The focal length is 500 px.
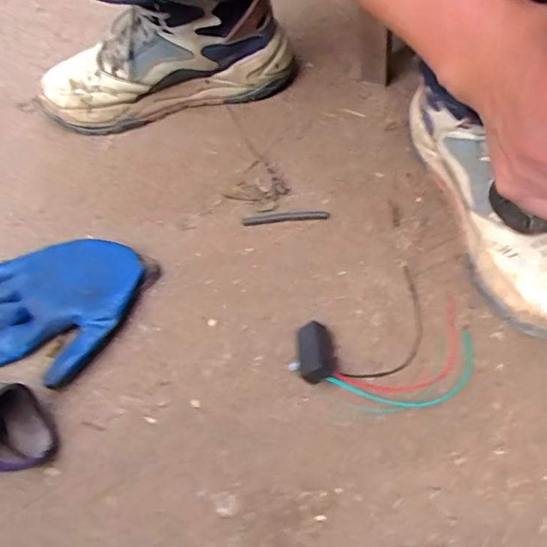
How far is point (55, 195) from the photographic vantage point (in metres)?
0.56

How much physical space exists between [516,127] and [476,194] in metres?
0.20

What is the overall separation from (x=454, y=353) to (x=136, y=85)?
16.35 inches

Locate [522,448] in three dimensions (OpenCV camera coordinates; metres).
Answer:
(0.190, 0.132, 0.369)

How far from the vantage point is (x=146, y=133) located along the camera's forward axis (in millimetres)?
573

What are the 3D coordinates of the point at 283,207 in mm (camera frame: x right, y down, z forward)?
(12, -68, 496)

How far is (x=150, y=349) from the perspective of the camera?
44.8cm

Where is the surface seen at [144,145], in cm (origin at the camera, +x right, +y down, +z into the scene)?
(-14.3, -14.5, 56.6)

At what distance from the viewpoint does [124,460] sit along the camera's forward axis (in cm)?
41.2

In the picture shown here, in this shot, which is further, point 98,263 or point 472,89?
point 98,263

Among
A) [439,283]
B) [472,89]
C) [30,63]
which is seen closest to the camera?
[472,89]

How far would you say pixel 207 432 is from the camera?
1.356 ft

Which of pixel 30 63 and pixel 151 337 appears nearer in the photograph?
pixel 151 337

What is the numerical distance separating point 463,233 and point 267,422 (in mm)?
242

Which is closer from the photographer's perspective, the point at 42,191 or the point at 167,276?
the point at 167,276

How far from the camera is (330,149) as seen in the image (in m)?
0.52

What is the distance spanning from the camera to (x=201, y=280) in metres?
0.47

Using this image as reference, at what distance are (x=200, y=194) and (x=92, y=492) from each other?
0.28 meters

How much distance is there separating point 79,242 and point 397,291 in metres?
0.30

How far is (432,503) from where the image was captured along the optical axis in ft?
1.20

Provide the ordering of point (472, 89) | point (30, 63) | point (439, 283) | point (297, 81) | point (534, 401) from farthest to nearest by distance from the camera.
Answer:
1. point (30, 63)
2. point (297, 81)
3. point (439, 283)
4. point (534, 401)
5. point (472, 89)

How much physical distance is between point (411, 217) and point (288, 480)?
0.26 m

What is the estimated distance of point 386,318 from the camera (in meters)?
0.43
